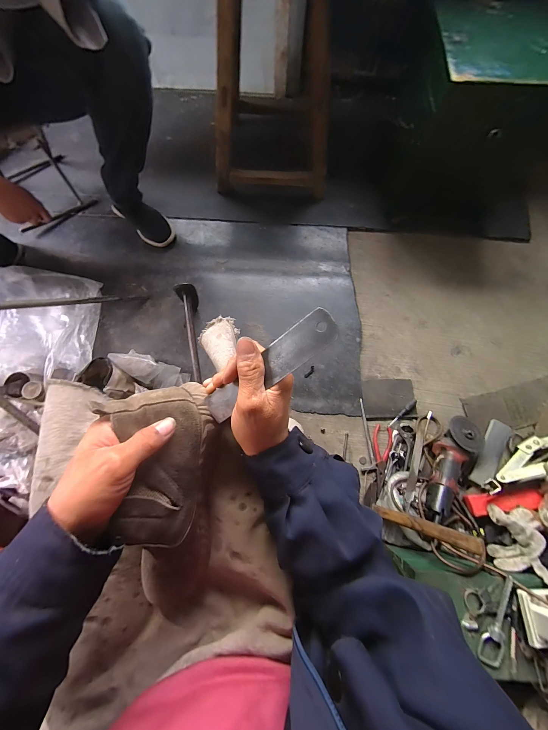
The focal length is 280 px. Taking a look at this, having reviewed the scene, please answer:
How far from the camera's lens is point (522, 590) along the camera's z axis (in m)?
0.469

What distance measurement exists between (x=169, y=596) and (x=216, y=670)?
8.9cm

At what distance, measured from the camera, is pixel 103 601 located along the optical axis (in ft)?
1.012

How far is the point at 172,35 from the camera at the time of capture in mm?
870

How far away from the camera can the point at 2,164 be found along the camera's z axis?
0.833 metres

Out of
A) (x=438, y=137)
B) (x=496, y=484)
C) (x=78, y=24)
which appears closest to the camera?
(x=78, y=24)

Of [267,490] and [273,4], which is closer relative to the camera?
[267,490]

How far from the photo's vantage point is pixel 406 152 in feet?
2.460

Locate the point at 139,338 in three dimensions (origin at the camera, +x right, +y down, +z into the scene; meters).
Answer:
(-0.387, -0.076, 0.793)

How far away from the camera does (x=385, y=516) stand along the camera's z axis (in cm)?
64.6

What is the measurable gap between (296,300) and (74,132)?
940mm

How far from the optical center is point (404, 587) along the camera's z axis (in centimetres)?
23.8

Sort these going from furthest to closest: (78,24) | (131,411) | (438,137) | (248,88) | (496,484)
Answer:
(248,88) > (438,137) > (496,484) > (78,24) > (131,411)

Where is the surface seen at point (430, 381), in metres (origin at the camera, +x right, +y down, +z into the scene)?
(0.440, 0.047, 0.780)

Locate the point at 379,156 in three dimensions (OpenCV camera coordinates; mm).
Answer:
(309, -612, 810)

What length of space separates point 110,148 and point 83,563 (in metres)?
0.816

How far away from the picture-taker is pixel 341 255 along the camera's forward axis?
880 mm

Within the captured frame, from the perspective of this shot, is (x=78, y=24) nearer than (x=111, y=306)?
Yes

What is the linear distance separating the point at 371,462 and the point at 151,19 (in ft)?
4.682

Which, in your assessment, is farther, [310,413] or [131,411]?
[310,413]

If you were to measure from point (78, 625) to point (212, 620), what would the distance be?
157mm

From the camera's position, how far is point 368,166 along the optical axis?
83.6 cm

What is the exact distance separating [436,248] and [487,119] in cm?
30.5
